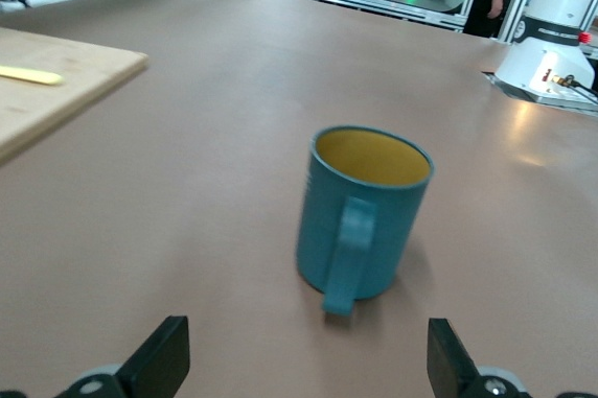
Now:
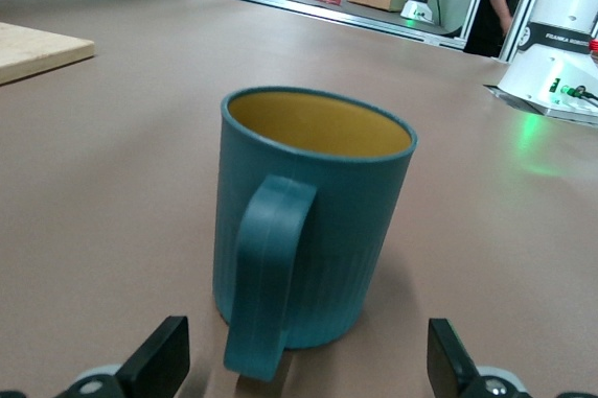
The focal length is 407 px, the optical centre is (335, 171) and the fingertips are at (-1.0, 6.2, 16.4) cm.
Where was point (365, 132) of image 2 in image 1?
[400, 161]
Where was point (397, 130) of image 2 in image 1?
[421, 159]
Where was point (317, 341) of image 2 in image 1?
[369, 294]
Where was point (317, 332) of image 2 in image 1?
[370, 288]
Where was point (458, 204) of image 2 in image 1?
[459, 192]
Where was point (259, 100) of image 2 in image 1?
[333, 139]
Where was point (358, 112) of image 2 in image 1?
[394, 144]
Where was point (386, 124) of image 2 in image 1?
[413, 154]
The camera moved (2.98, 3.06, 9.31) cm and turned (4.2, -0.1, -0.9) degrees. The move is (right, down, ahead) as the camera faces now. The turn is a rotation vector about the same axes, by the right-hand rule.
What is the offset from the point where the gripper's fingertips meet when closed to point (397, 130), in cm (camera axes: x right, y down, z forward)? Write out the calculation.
In image 1: (421, 159)
Lens distortion: small
Corrected for the turn = (421, 159) rotated by (-4.2, 0.1, 0.9) degrees = (422, 190)
Parallax in y = 190 - 130 = 60 px
Pixels from centre = 190 - 171 = 19 px
Depth = (focal length * move down - pixels from centre * move ahead) / parallax = (407 * 3.06 - 19 * 9.31) / 60 = (1245.42 - 176.89) / 60 = 1068.53 / 60 = 17.8 cm
Right of the camera = (x - centre x) * depth / focal length = (397 - 335) * 17.8 / 407 = 2.7 cm
Down from the camera = (y - centre y) * depth / focal length = (130 - 171) * 17.8 / 407 = -1.8 cm
From the fingertips = (right, down, depth) - fingertips = (2.7, -1.8, 17.8) - (-1.0, 6.2, 16.4) = (3.7, -8.0, 1.4) cm
If I closed now, would that point be between the fingertips? no
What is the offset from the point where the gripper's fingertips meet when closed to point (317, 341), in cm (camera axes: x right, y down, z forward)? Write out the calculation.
In image 1: (369, 294)
Lens distortion: small
Corrected for the turn = (369, 294) rotated by (-4.2, 0.1, 0.9) degrees = (368, 328)
Parallax in x = 368 - 317 = 51 px
Pixels from centre = 368 - 335 = 33 px
Depth = (focal length * move right - pixels from centre * move ahead) / parallax = (407 * 2.98 - 33 * 9.31) / 51 = (1212.86 - 307.23) / 51 = 905.63 / 51 = 17.8 cm
Right of the camera = (x - centre x) * depth / focal length = (317 - 335) * 17.8 / 407 = -0.8 cm
Down from the camera = (y - centre y) * depth / focal length = (341 - 171) * 17.8 / 407 = 7.4 cm
From the fingertips = (right, down, depth) - fingertips = (-0.8, 7.4, 17.8) - (-1.0, 6.2, 16.4) = (0.2, 1.2, 1.4) cm
If I closed now, would that point be between the fingertips? maybe
